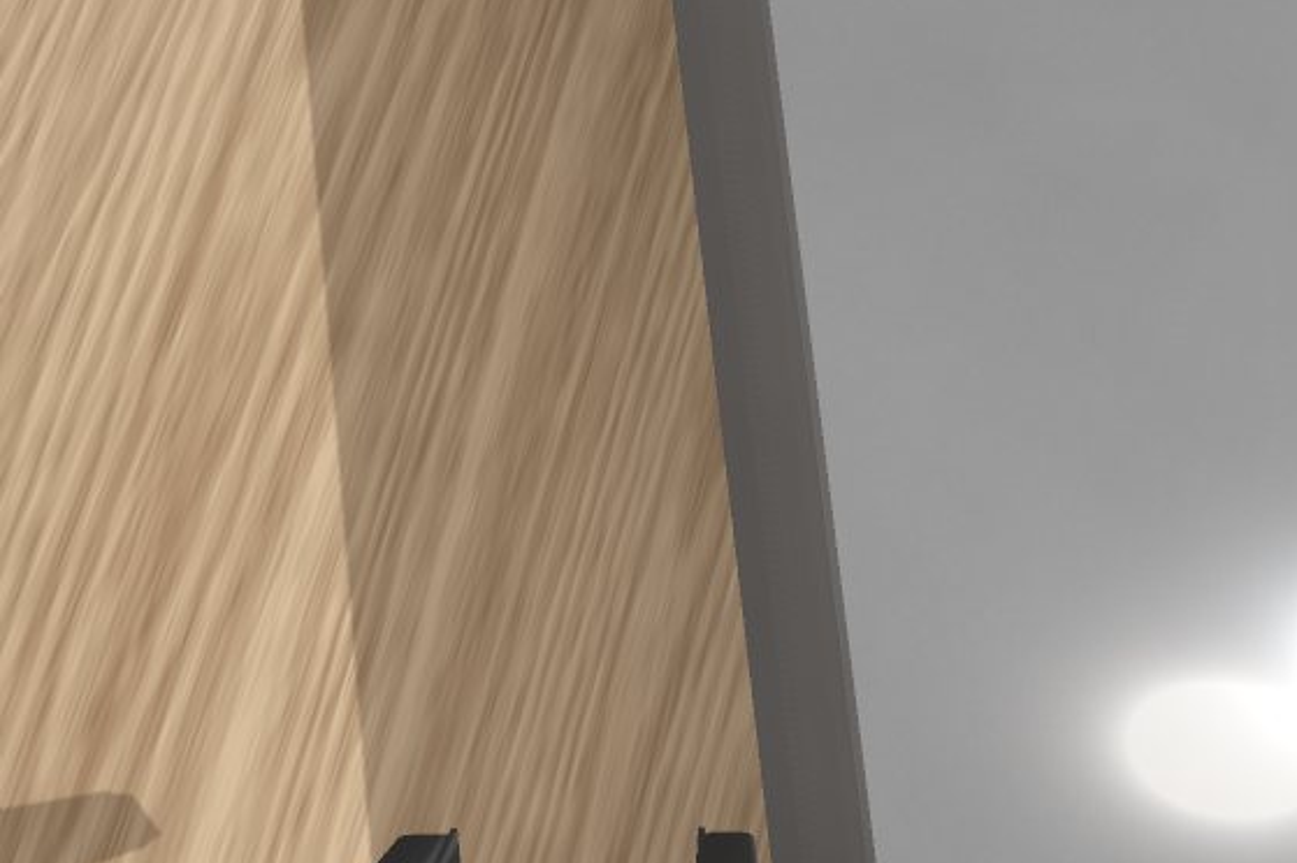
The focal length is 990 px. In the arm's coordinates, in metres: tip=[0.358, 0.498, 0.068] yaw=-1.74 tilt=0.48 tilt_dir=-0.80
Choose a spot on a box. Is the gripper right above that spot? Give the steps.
Box: pixel (1098, 465)
Where the gripper would land: (540, 797)
Offset right in the picture ≈ 0.067 m
Offset up in the picture ≈ 0.044 m
Picture right, in the arm's axes = (cos(yaw), sin(yaw)) = (cos(-1.74), sin(-1.74)) = (-0.168, -0.986)
Picture up, in the arm's axes = (-sin(yaw), cos(yaw)) = (0.986, -0.168)
Move = offset right * picture right + offset up * picture up = 0.067 * (-0.168, -0.986) + 0.044 * (0.986, -0.168) = (0.032, -0.073) m
Goal = tip + move = (0.358, 0.498) + (0.032, -0.073) = (0.390, 0.425) m
Distance to move = sqrt(0.032^2 + (-0.073)^2) = 0.080 m
Lined up (within 0.02 m)? 0.080 >= 0.02, so no
